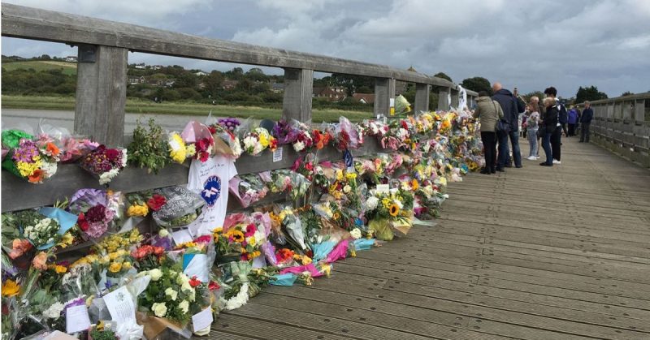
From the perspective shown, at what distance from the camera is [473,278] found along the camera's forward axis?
481cm

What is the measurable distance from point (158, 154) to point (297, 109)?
1986 millimetres

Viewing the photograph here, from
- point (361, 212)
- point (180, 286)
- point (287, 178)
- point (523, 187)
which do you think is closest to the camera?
point (180, 286)

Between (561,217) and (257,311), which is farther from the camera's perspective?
(561,217)

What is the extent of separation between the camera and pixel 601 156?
58.4 ft

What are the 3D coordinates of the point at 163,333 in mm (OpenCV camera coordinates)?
(-881, 892, 3402)

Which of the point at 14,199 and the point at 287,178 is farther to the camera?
the point at 287,178

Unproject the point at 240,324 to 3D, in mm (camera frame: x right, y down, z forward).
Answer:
(-506, 919, 3707)

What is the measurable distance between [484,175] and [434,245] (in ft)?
20.7

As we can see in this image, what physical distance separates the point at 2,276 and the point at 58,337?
1.24 ft

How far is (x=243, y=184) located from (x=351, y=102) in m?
3.05

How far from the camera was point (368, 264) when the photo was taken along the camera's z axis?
515cm

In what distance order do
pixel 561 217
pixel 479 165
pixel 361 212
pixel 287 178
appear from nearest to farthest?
pixel 287 178 < pixel 361 212 < pixel 561 217 < pixel 479 165

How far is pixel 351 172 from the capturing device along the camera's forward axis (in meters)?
6.43

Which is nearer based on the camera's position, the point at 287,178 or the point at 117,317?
the point at 117,317

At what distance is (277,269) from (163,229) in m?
1.09

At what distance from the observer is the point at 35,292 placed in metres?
3.05

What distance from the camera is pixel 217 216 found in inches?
170

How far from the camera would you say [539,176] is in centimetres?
1189

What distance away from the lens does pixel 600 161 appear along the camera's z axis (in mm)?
16000

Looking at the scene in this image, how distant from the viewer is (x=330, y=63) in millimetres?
5969

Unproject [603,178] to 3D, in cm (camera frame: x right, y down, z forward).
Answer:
(528, 17, 1181)

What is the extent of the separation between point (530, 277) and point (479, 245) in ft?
3.45
